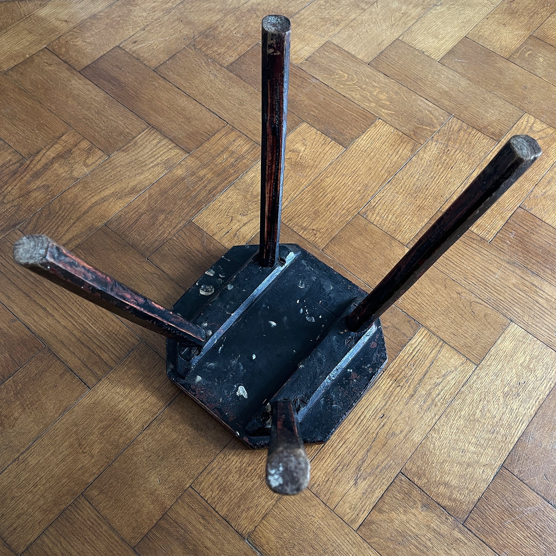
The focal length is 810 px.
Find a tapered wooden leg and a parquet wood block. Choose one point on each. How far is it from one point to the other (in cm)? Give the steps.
Tapered wooden leg: at (273, 131), depth ~ 73.9 cm
Parquet wood block: at (388, 426), depth ~ 88.2 cm
Difference in the image plane ~ 32.1 cm
Depth difference = 88.2 - 73.9 = 14.3 cm
Distance = sqrt(difference in the image plane**2 + depth difference**2) = sqrt(32.1**2 + 14.3**2) = 35.1 cm
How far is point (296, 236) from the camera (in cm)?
97.9
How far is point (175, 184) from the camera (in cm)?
100.6
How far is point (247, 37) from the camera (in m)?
1.119
